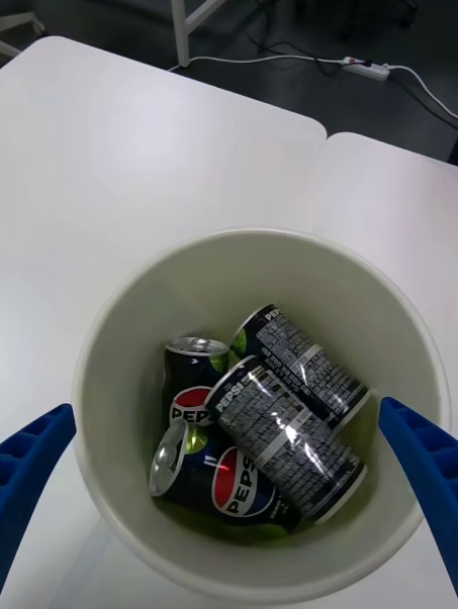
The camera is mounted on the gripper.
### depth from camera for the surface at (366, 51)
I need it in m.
2.039 metres

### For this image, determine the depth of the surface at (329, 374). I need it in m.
0.288 metres

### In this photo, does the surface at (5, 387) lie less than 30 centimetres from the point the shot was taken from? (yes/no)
no

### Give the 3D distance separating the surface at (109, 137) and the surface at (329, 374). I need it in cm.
54.4 centimetres

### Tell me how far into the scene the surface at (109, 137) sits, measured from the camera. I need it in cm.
63.8 centimetres

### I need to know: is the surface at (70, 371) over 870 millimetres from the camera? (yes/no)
no

